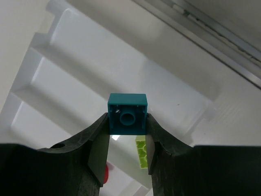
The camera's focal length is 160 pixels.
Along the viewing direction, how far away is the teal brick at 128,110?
5.3in.
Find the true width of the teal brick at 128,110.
1.3in.
